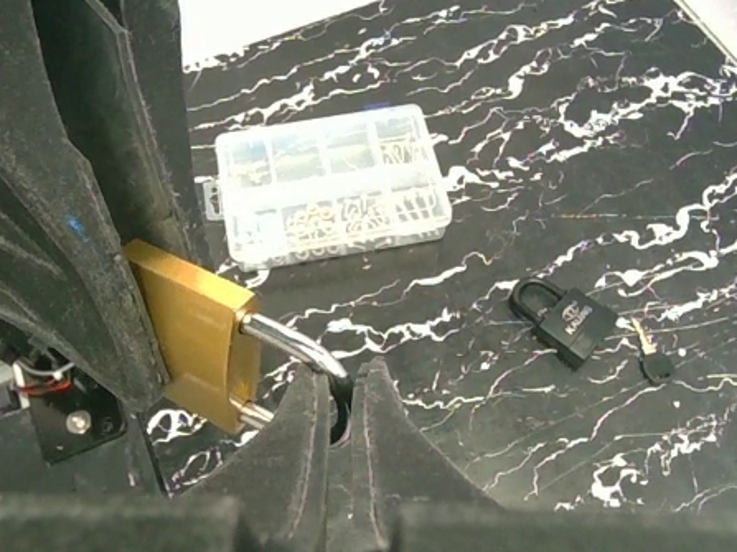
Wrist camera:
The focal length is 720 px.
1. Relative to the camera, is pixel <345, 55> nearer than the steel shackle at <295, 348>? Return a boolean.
false
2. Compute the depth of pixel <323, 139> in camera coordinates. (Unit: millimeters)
682 millimeters
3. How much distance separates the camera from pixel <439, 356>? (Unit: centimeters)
62.1 centimeters
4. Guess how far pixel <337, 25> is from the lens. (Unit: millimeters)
803 millimeters
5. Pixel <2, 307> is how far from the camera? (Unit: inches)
5.8 inches
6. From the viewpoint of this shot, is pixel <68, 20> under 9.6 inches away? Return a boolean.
true
